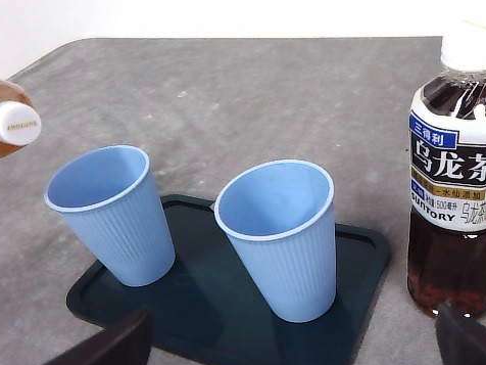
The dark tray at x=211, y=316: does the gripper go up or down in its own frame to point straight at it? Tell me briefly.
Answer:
It's down in the gripper's frame.
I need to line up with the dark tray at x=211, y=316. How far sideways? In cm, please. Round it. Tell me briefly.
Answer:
From here, 7 centimetres to the left.
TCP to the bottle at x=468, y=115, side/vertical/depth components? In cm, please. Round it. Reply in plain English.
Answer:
About 8 centimetres to the right, 3 centimetres up and 12 centimetres forward.
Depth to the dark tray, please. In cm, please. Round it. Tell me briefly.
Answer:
Roughly 38 centimetres.
